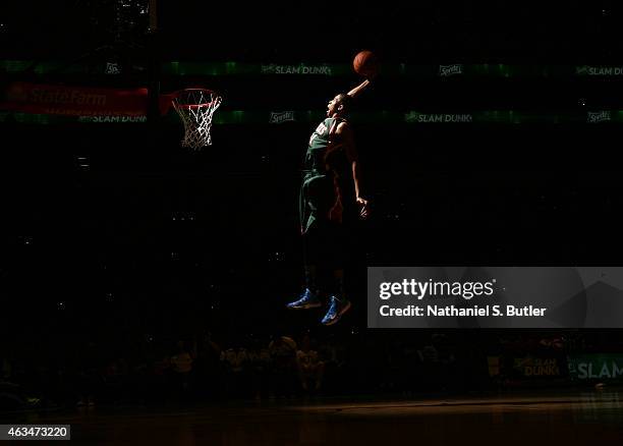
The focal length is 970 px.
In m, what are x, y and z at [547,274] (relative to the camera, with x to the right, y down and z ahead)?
(4.96, 1.08, 20.45)

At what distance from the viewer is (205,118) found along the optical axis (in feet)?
49.8

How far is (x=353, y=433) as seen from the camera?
9836 mm

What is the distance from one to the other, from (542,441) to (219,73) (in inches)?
675

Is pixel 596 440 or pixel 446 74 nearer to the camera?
pixel 596 440

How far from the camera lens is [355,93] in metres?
8.41

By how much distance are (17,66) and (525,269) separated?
12.1 meters

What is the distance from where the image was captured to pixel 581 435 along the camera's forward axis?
9.30 meters

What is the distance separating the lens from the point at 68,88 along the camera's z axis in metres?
15.7

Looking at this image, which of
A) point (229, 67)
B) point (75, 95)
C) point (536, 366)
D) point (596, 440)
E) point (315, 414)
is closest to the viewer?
point (596, 440)

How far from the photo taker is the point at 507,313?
20.1 meters

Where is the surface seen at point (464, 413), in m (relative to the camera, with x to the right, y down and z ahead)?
(1.94, 2.42, 12.30)

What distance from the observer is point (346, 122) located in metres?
8.20

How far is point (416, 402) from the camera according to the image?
15.2m

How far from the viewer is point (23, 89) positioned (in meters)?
15.6

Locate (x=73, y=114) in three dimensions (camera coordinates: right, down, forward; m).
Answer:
(-3.83, -1.75, 15.68)

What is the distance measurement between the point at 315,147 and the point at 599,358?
1361 cm

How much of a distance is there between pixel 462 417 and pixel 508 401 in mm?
3458

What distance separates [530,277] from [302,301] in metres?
12.8

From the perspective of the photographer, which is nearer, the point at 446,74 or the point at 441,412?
the point at 441,412

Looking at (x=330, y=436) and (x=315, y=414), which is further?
(x=315, y=414)

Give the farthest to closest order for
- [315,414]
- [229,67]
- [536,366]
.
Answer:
1. [229,67]
2. [536,366]
3. [315,414]

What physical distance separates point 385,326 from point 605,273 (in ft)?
16.2
